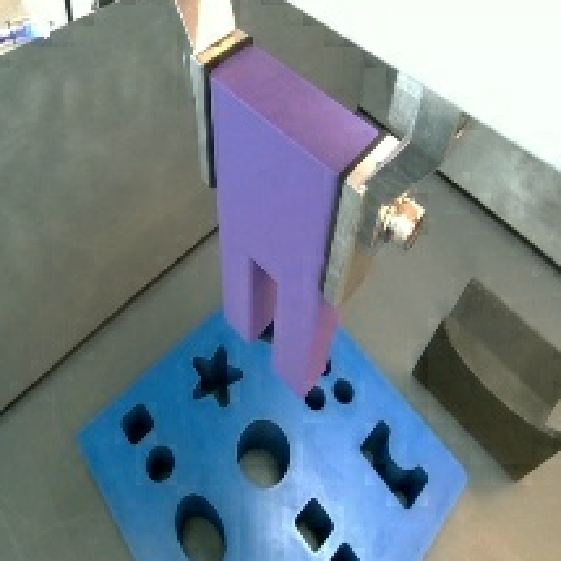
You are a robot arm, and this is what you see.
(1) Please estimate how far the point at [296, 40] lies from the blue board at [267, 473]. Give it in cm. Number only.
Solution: 35.8
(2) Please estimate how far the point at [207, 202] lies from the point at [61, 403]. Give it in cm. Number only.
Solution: 23.0
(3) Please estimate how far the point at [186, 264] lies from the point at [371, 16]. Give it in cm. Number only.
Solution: 41.0
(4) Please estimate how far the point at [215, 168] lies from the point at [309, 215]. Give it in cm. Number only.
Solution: 4.4
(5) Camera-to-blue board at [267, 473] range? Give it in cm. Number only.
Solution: 36.0
